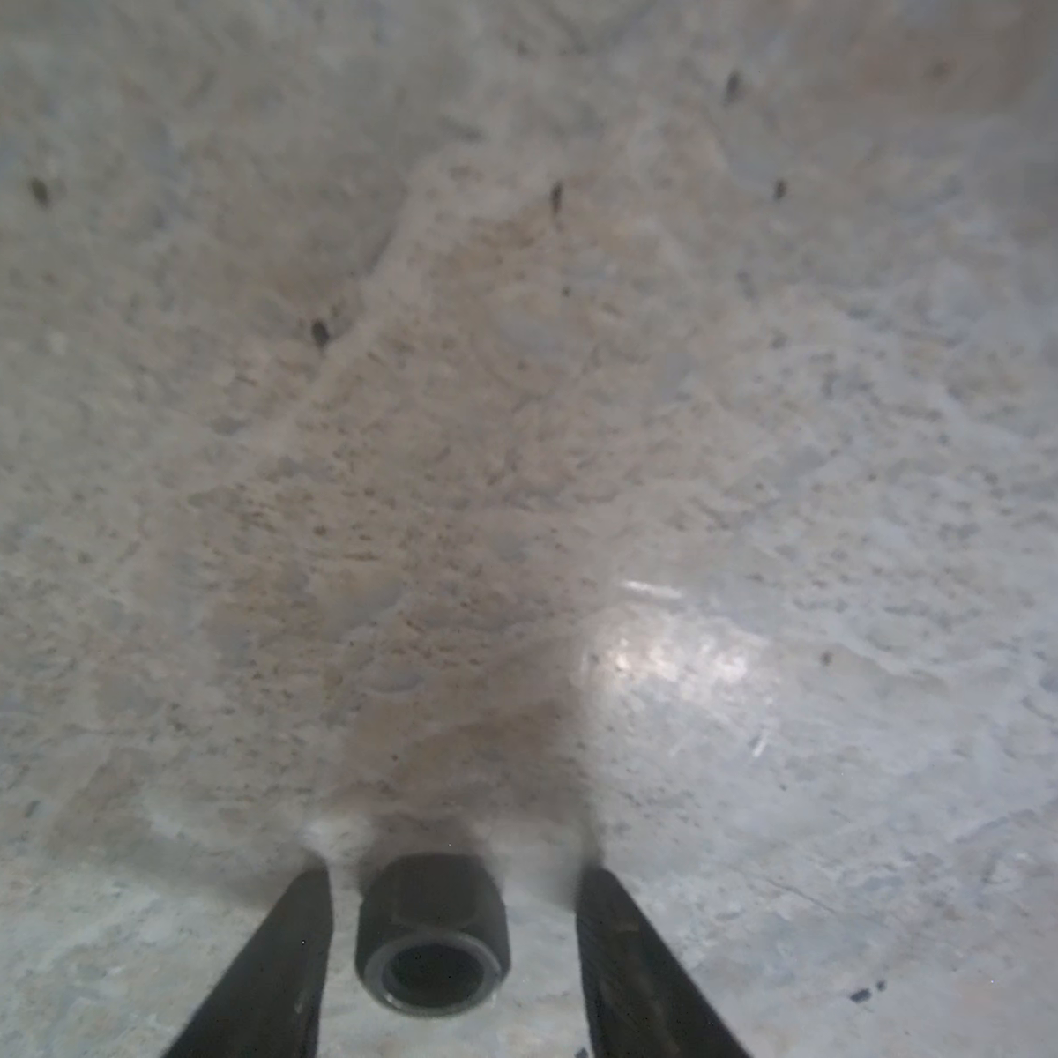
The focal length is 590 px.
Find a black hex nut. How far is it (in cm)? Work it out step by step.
Location: (434, 916)
Edges: (358, 935), (507, 935)
Span in the image = 507 − 358 = 149 px
Real span ≈ 2.2 cm
Distance from the camera = focal length × real span ÷ span in the image = 590 × 2.2 ÷ 149 = 8.7 cm
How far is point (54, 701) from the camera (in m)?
0.078
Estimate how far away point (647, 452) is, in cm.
6.6
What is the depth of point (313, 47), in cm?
5.0
